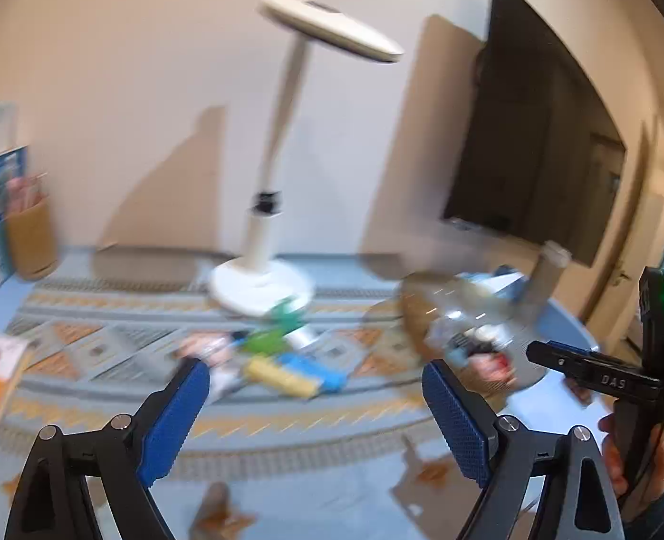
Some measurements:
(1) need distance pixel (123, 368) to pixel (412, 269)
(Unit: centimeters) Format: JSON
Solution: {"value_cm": 57.9}
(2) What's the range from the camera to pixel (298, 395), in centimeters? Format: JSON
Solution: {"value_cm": 28.5}
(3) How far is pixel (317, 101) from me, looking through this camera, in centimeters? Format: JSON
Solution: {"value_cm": 41.4}
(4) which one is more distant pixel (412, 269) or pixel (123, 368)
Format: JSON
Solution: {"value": "pixel (412, 269)"}
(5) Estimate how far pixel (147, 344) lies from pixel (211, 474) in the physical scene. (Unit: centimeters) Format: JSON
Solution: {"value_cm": 17.5}
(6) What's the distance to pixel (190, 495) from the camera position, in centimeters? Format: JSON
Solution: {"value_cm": 16.1}
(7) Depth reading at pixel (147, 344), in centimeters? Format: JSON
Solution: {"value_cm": 28.4}
